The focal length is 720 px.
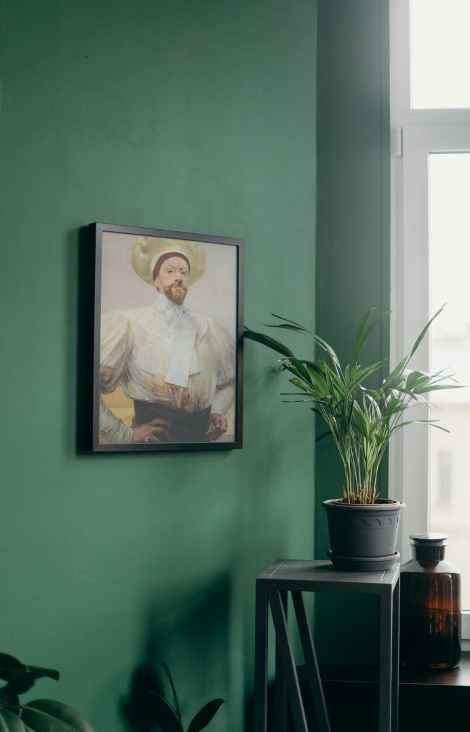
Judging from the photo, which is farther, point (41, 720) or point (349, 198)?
point (349, 198)

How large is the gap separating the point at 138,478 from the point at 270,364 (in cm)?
62

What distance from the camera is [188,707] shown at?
2.23 meters

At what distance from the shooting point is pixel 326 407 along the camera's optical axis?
8.48ft

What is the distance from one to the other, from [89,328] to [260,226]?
0.75m

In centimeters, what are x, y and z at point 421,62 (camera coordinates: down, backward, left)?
(-117, -277, -72)

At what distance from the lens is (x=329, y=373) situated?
86.4 inches

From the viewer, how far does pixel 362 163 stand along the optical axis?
8.81 ft

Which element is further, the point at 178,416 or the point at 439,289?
the point at 439,289

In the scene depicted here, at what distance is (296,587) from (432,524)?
89 centimetres

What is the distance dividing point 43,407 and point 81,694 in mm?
811

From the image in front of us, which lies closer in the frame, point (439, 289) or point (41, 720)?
point (41, 720)

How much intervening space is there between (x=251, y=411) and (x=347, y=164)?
1.01 m

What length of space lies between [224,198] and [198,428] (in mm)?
760

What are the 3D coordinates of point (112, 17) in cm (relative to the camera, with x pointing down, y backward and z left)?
(-104, -215, 37)

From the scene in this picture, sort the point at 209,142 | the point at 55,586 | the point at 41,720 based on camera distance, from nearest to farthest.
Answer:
the point at 41,720 < the point at 55,586 < the point at 209,142

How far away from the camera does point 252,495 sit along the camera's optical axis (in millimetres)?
2404

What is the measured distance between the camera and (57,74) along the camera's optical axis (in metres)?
2.03

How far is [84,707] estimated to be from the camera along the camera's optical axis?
2004mm

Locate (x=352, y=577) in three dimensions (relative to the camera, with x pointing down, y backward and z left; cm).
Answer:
(60, -204, -33)

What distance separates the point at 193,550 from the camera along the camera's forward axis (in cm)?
225

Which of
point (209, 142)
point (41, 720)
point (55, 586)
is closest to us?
point (41, 720)

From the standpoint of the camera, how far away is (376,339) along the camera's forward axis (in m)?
2.64
